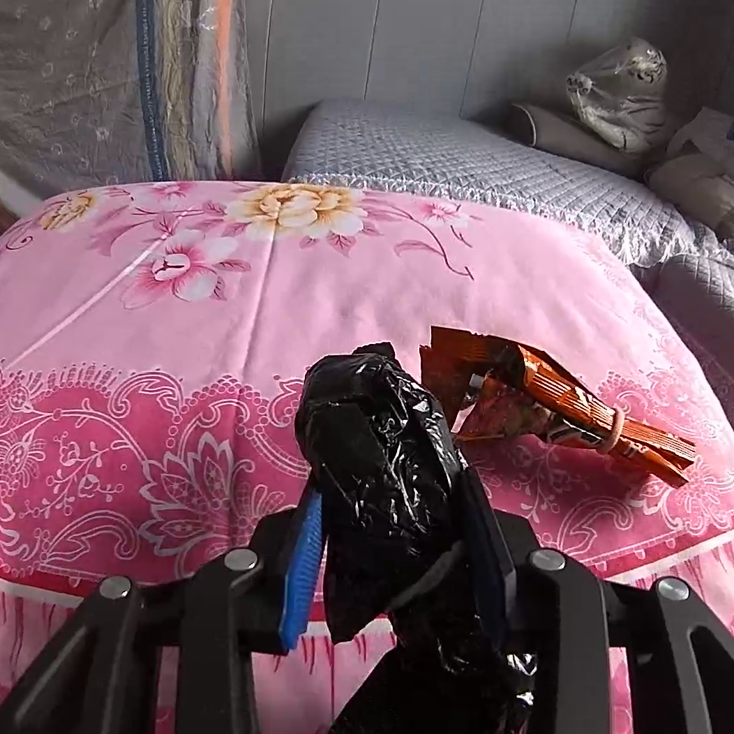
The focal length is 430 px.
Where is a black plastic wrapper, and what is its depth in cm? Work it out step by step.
Location: (370, 430)
Opposite edges: (323, 499), (452, 477)
Span in the image = √((452 − 323)² + (499 − 477)²) = 131 px
Physical span ≈ 3.5 cm
Distance = focal length × physical span ÷ span in the image = 430 × 3.5 ÷ 131 = 11.5 cm
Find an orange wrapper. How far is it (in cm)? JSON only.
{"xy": [456, 358], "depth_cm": 20.9}
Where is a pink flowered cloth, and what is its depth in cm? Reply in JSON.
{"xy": [88, 414], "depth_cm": 18.6}
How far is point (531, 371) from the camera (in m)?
0.192
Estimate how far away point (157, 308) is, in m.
0.251
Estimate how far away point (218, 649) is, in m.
0.053
